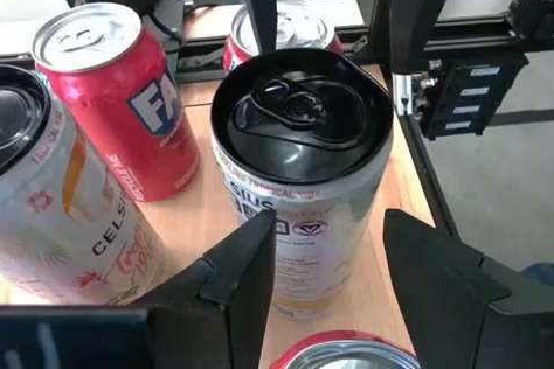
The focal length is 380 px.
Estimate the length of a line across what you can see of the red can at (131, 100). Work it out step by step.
Actual span ≈ 12.6 cm
Edge pixels: (64, 12), (192, 179)
Span in the image = √((192 - 64)² + (179 - 12)²) = 210 px
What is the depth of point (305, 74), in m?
0.126
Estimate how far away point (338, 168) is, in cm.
10.6
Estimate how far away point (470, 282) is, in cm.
6.4
